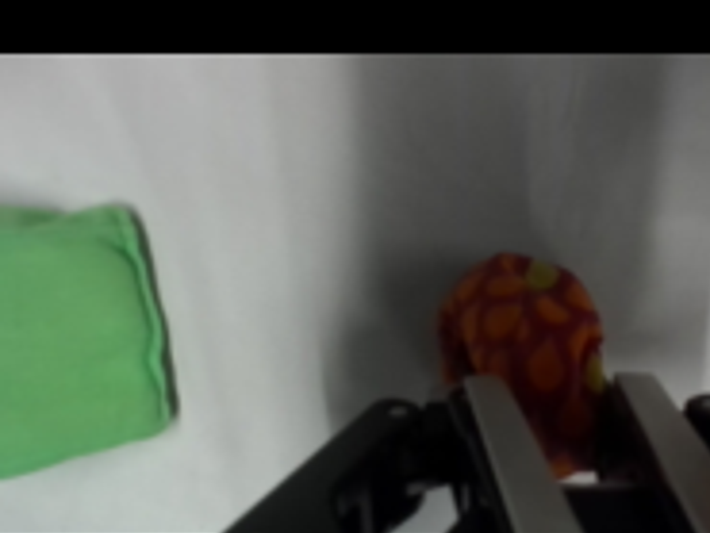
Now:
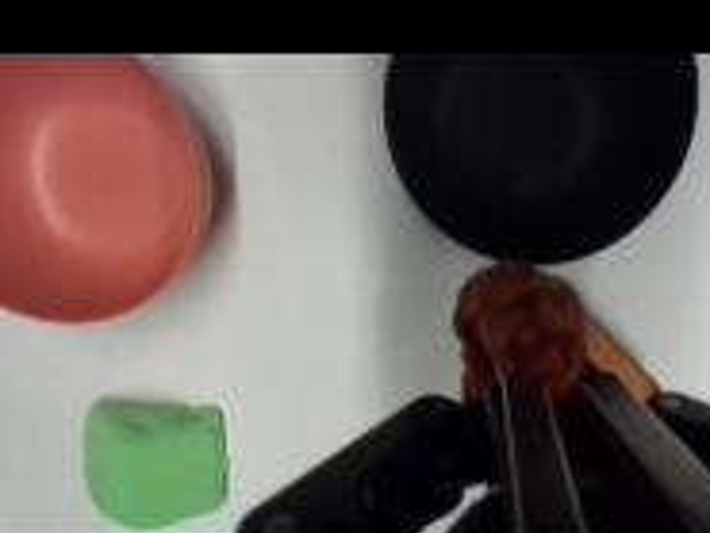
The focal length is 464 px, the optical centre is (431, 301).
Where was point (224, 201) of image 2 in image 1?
out of view
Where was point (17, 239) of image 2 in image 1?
out of view
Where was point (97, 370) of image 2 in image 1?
out of view
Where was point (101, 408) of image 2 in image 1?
out of view
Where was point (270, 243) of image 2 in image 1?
out of view
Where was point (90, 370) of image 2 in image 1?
out of view
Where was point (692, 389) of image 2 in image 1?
out of view
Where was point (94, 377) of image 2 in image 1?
out of view
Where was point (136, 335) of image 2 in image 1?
out of view
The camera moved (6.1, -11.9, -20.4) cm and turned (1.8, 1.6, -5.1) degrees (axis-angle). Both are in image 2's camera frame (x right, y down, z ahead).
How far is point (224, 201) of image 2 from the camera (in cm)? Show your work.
In image 1: out of view, so can't triangulate
Estimated depth ≈ 33.1 cm
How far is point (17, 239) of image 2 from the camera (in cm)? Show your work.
In image 1: out of view, so can't triangulate
Estimated depth ≈ 31.1 cm
